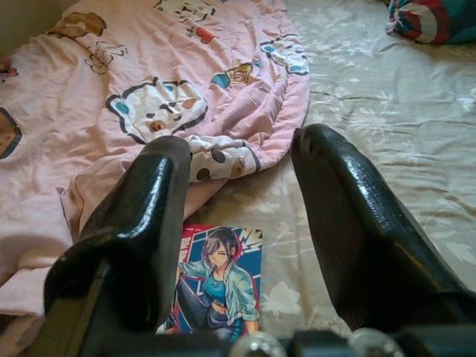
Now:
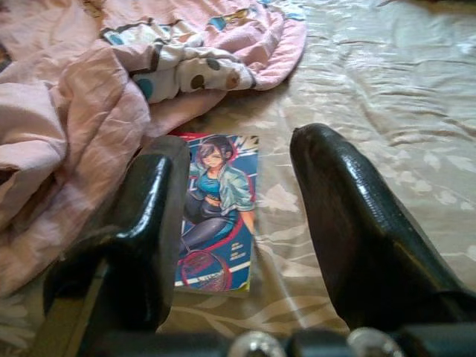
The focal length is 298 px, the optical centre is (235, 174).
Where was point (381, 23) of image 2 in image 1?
[383, 73]
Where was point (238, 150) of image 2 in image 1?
[243, 245]
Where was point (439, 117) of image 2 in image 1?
[439, 193]
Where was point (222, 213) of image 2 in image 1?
[227, 323]
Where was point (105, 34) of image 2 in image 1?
[111, 103]
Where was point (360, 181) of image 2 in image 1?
on the gripper
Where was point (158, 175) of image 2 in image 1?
on the gripper
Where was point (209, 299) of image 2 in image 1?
out of view
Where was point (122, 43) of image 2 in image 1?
[128, 111]
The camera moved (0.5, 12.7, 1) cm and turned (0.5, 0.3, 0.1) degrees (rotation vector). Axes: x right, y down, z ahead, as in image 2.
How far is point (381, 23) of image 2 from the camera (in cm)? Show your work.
Match in image 1: (383, 73)
Lens distortion: small
With the camera's turn undone = (383, 73) rotated by (-0.5, -0.3, -0.1) degrees = (380, 76)
Shift in y = 76 - 23 = 53 px
Pixels from centre = 76 - 174 = -98 px
Depth = (focal length * move down - pixels from centre * move ahead) / shift = (298 * 12.7 - (-98) * 1) / 53 = (3784.6 - (-98)) / 53 = 3882.6 / 53 = 73.3 cm
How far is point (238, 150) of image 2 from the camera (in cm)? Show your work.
Match in image 1: (243, 245)
Lens distortion: small
With the camera's turn undone = (243, 245) rotated by (-0.5, -0.3, -0.1) degrees = (242, 248)
Shift in y = 248 - 150 = 98 px
Pixels from centre = 248 - 174 = 74 px
Depth = (focal length * move down - pixels from centre * move ahead) / shift = (298 * 12.7 - 74 * 1) / 98 = (3784.6 - 74) / 98 = 3710.6 / 98 = 37.9 cm
